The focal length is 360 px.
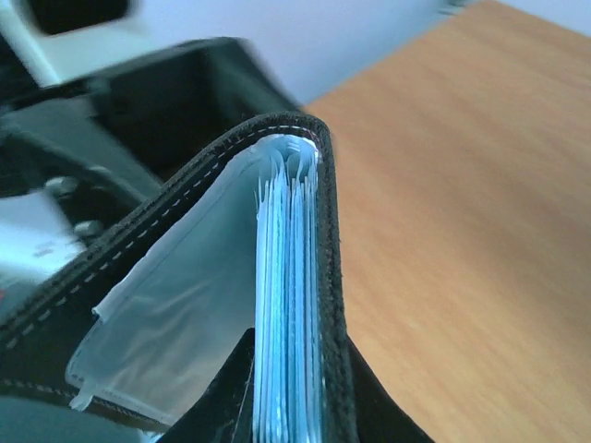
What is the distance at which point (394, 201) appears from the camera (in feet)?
1.760

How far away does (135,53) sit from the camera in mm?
578

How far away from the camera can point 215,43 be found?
16.8cm

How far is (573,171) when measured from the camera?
18.51 inches

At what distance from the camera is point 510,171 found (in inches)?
19.71

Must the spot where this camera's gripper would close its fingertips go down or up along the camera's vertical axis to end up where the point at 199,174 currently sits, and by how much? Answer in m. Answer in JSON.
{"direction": "up", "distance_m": 0.045}

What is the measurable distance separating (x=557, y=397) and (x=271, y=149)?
42.0cm

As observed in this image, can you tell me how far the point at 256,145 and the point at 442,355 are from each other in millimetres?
399

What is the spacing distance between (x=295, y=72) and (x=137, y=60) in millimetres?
615

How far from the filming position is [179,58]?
16.0 cm

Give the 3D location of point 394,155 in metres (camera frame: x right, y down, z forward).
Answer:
(0.163, -0.102, 0.581)

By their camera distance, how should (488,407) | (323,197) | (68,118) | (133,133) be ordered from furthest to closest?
(488,407), (133,133), (68,118), (323,197)

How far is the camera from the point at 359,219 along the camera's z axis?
1.776 ft

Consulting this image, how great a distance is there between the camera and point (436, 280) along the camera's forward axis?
0.457 metres

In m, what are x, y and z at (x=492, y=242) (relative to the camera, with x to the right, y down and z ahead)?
(0.254, 0.030, 0.458)

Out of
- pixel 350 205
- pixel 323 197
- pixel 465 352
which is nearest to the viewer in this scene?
pixel 323 197

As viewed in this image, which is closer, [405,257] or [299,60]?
[405,257]

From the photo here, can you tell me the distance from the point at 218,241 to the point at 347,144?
1.804 ft

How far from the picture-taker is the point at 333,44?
722mm

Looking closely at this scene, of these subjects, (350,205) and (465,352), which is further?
(350,205)

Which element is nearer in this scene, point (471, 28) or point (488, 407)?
point (488, 407)

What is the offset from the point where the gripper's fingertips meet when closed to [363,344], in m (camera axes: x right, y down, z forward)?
(0.086, 0.121, 0.350)

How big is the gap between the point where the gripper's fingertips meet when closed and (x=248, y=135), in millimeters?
58

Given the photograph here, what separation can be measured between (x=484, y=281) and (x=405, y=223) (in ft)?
0.412

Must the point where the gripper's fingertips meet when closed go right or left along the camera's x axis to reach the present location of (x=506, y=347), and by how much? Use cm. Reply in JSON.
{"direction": "right", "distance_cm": 23.3}

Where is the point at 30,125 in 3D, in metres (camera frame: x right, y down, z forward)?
(-0.090, -0.032, 0.123)

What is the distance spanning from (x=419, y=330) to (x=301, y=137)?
15.52 inches
